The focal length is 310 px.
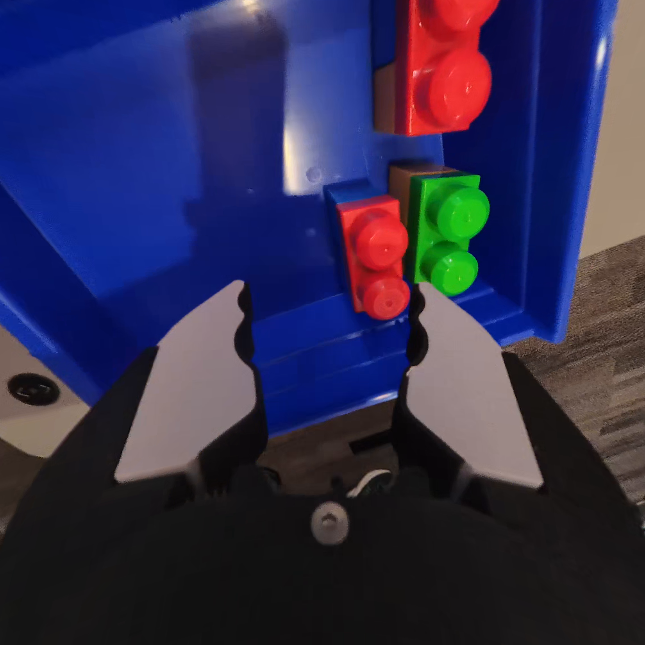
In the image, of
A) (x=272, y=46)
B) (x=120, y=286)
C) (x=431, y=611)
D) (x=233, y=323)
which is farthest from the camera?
(x=120, y=286)

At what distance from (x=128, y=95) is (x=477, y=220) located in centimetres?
19.6

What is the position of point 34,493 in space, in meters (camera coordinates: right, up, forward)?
(-0.051, -0.030, 0.059)

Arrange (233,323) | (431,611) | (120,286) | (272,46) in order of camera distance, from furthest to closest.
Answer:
(120,286) → (272,46) → (233,323) → (431,611)

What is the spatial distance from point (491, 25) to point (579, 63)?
0.166 ft

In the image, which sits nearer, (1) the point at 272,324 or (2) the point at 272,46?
(2) the point at 272,46

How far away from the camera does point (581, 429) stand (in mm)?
1771

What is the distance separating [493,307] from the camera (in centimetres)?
19.5

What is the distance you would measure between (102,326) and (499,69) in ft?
0.921

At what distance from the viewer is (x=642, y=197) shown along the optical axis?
23.8 centimetres

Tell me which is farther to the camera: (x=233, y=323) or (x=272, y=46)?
(x=272, y=46)

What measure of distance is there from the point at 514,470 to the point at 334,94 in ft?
0.666

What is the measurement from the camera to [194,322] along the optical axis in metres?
0.100

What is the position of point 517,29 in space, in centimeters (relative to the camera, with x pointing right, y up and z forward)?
(8.0, 12.1, 12.0)

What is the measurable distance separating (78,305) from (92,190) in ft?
0.249

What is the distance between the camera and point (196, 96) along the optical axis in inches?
6.75

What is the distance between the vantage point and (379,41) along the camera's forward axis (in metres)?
0.165

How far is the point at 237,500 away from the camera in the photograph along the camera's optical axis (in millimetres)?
54

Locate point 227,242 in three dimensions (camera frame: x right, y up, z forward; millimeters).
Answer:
(-66, 56, 218)

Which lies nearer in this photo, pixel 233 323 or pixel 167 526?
pixel 167 526

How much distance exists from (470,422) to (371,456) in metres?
1.682

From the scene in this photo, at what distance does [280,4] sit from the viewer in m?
0.154

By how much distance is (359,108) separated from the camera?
0.599ft
